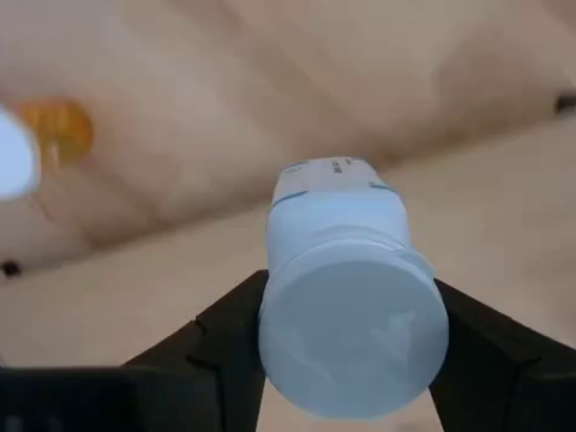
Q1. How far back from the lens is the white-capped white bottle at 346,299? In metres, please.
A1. 0.076

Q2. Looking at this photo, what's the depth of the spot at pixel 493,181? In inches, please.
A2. 8.3

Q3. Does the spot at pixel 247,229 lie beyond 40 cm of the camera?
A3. No.

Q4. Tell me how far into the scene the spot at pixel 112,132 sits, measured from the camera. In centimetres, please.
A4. 25.2

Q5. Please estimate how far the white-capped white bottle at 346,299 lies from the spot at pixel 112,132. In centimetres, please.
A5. 22.5

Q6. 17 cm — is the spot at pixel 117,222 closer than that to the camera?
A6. No.

